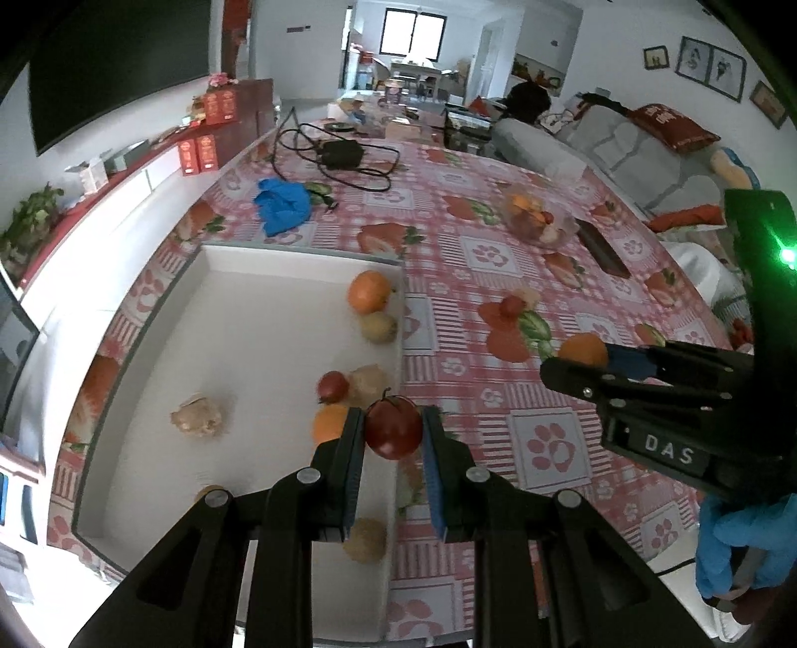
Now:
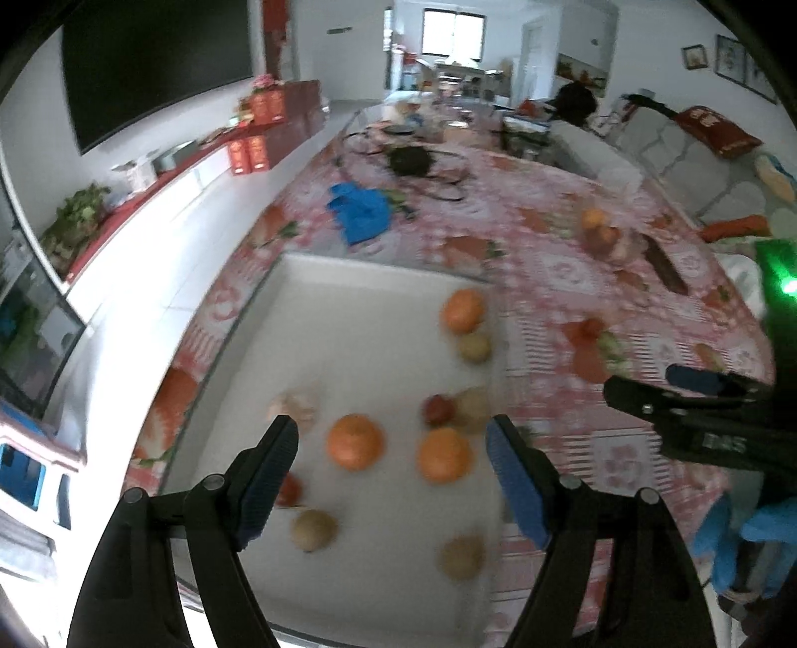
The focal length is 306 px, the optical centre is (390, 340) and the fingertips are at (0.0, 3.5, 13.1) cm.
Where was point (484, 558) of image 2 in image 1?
[386, 542]
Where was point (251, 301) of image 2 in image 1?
[169, 291]
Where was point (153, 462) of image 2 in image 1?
[83, 446]
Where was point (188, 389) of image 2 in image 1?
[112, 375]
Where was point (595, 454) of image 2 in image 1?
[515, 433]
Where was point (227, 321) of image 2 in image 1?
[151, 310]
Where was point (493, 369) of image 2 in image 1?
[397, 348]
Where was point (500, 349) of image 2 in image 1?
[406, 328]
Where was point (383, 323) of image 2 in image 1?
[291, 307]
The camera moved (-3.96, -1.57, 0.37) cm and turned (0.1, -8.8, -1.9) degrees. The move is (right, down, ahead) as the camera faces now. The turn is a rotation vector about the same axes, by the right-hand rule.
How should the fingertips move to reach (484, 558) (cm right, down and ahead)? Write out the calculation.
Same point in image 1: (386, 542)
Lens distortion: too large to triangulate
Depth ~ 14.2 cm
Right of the camera ~ 5.6 cm
Down from the camera ~ 12.9 cm
From the fingertips = (right, down, depth) - fingertips = (5.6, 12.9, 14.2) - (0.0, 3.5, 13.1) = (5.6, 9.4, 1.1) cm
If I closed now, would that point be between the fingertips? no
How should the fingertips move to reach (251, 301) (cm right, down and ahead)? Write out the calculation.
Same point in image 1: (169, 291)
Lens distortion: too large to triangulate
Depth ~ 24.0 cm
Right of the camera ~ -11.8 cm
Down from the camera ~ -3.2 cm
From the fingertips = (right, down, depth) - fingertips = (-11.8, -3.2, 24.0) - (0.0, 3.5, 13.1) = (-11.8, -6.7, 10.9) cm
If I closed now, would that point be between the fingertips? no
